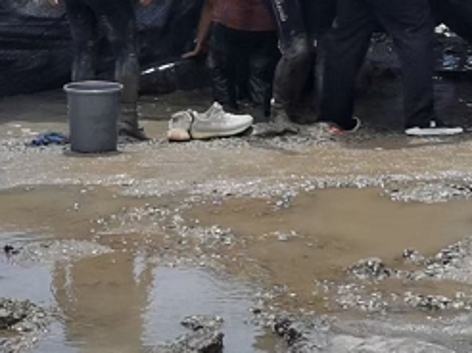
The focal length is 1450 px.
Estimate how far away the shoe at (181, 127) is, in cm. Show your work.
Opposite edges: (181, 110), (181, 142)
Physical span across the line of sight ≈ 16.6 cm
Span in pixels = 142 - 110 = 32 px
Distance from the camera = focal length · physical span / span in pixels = 1450 · 16.6 / 32 = 752.2 cm
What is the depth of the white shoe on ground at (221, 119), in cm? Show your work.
Opposite edges: (191, 125), (253, 118)
Physical span across the line of sight ≈ 33.5 cm
Span in pixels = √((253 - 191)² + (125 - 118)²) = 62 px
Distance from the camera = focal length · physical span / span in pixels = 1450 · 33.5 / 62 = 783.5 cm
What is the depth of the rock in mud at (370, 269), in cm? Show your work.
Opposite edges: (349, 268), (392, 270)
Physical span across the line of sight ≈ 16.2 cm
Span in pixels = √((392 - 349)² + (270 - 268)²) = 43 px
Distance from the camera = focal length · physical span / span in pixels = 1450 · 16.2 / 43 = 546.3 cm
